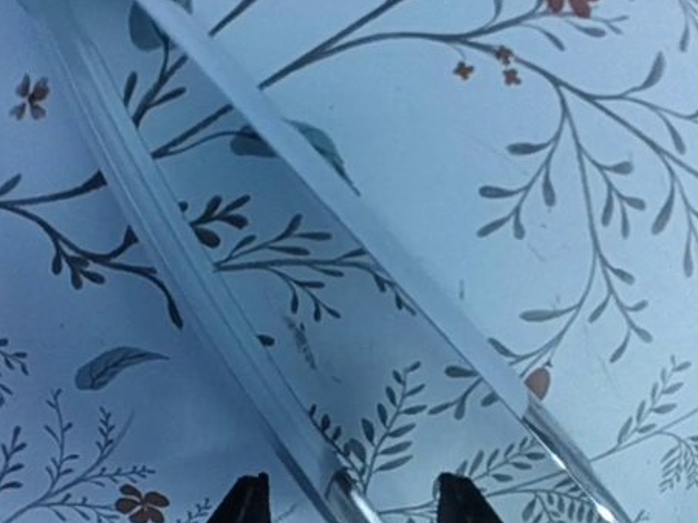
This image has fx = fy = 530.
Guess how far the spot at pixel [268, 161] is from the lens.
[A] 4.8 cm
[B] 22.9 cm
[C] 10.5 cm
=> [C] 10.5 cm
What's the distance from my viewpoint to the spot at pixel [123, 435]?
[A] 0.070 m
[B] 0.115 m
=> [B] 0.115 m
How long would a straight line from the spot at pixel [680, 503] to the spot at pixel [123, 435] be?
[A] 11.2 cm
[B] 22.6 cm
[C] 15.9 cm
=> [C] 15.9 cm
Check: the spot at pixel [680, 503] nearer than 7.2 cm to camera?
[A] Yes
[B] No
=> [B] No
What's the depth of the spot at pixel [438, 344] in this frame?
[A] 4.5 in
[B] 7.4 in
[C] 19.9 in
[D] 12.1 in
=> [A] 4.5 in
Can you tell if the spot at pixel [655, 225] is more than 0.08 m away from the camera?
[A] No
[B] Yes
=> [B] Yes
